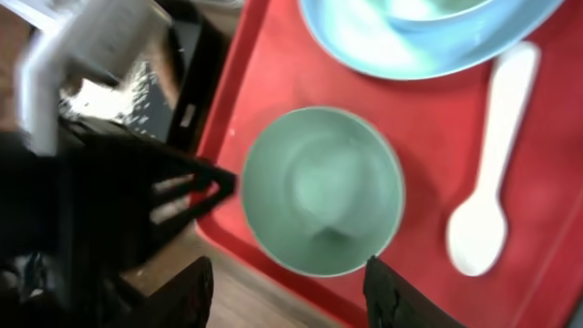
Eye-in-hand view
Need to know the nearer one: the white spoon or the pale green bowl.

the white spoon

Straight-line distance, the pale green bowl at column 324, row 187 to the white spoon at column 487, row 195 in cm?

around 11.6 cm

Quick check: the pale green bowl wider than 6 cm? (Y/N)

Y

